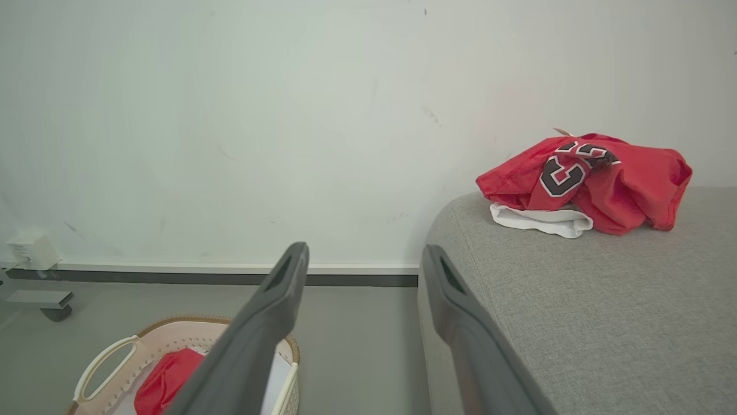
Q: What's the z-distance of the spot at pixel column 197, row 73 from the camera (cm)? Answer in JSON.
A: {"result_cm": 55.3}
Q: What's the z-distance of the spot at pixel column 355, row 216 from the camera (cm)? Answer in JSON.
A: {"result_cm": 67.8}
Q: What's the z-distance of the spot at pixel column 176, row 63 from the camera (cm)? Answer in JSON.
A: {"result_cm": 54.5}
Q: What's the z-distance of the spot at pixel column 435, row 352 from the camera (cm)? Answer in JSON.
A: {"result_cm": 36.6}
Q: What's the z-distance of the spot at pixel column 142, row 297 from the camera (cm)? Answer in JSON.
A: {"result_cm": 74.9}
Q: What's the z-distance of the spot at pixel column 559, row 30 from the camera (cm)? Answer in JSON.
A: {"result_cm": 49.3}
